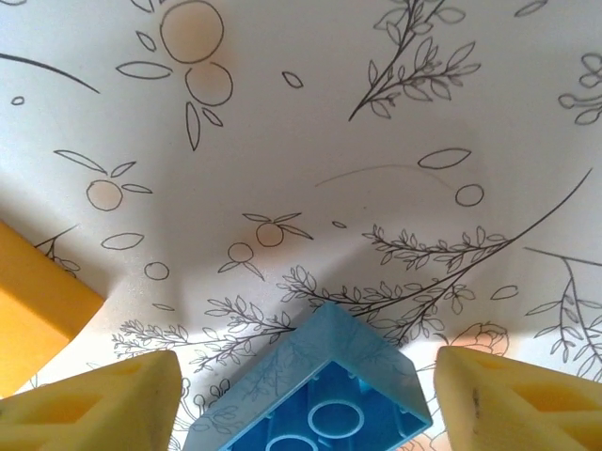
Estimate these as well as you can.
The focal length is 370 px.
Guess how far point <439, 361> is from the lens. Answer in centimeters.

9.2

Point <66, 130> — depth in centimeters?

8.0

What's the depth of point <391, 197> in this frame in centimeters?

8.5

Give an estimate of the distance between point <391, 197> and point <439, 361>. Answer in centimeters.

4.3

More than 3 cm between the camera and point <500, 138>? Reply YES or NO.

YES

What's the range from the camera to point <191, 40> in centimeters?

7.3

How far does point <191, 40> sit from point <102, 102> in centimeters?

2.4

